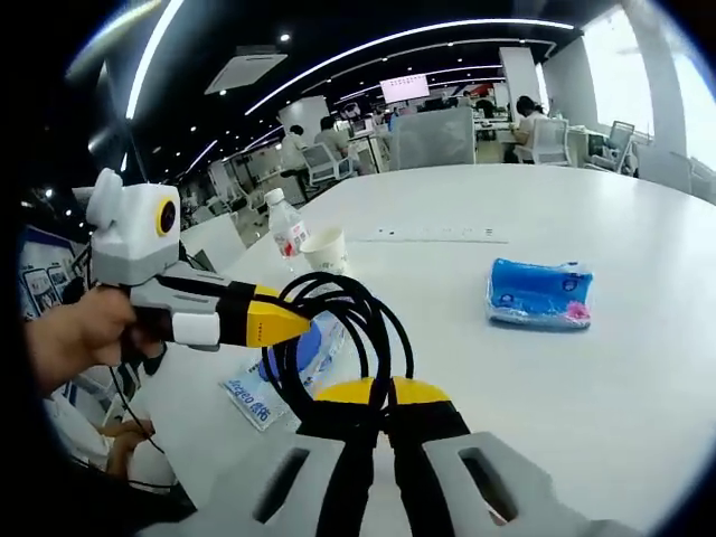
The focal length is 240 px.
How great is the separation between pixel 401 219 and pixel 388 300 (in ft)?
0.91

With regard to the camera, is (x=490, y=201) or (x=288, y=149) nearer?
(x=490, y=201)

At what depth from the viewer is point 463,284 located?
32.9 cm

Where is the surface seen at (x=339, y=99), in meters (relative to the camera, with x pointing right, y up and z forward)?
(-0.815, 3.975, 4.309)

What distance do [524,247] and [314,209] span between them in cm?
69.3

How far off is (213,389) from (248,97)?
525.3cm

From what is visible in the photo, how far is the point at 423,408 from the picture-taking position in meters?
0.08

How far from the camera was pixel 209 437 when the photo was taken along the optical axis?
0.650 ft

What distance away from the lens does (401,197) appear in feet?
2.27

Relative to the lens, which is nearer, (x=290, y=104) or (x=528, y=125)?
(x=528, y=125)

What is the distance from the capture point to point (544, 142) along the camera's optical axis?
1.58 metres

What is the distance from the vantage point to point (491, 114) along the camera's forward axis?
356.8 centimetres

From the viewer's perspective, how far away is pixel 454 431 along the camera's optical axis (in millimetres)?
63

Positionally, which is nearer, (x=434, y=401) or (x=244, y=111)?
(x=434, y=401)

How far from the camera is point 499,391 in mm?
193

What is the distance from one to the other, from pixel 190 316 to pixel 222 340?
0.03 meters

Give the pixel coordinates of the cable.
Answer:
(336, 336)

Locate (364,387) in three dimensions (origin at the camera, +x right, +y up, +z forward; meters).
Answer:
(-0.005, -0.052, 0.098)
